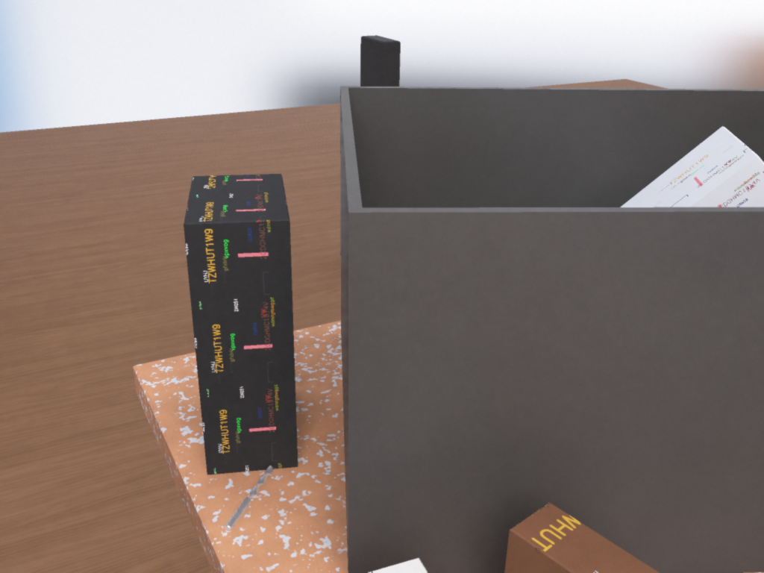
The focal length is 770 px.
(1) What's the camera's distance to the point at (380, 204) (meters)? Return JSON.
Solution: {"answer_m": 0.647}
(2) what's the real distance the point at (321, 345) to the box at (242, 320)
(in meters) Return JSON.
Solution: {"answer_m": 0.212}
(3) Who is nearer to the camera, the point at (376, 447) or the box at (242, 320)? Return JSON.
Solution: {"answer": "point at (376, 447)"}
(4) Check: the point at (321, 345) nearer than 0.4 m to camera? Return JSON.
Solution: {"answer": false}
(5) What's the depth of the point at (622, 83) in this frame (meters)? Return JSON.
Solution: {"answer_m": 6.078}
